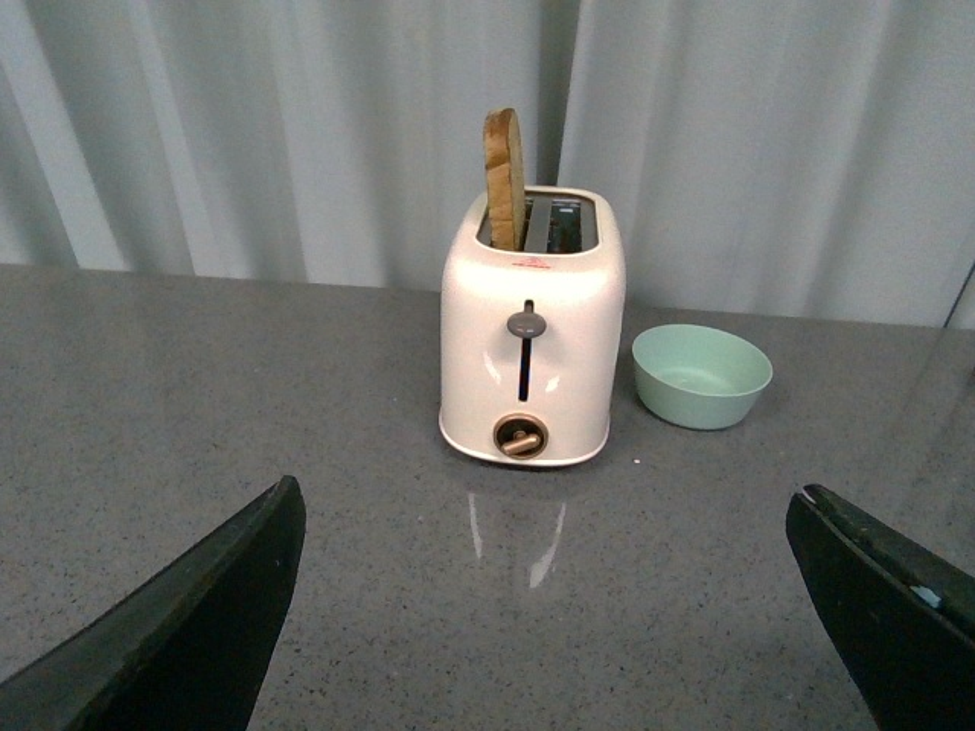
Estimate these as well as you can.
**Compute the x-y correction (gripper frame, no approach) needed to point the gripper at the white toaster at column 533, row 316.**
2.0 cm to the right and 8.6 cm down

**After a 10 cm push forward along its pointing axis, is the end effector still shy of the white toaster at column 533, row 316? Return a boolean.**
True

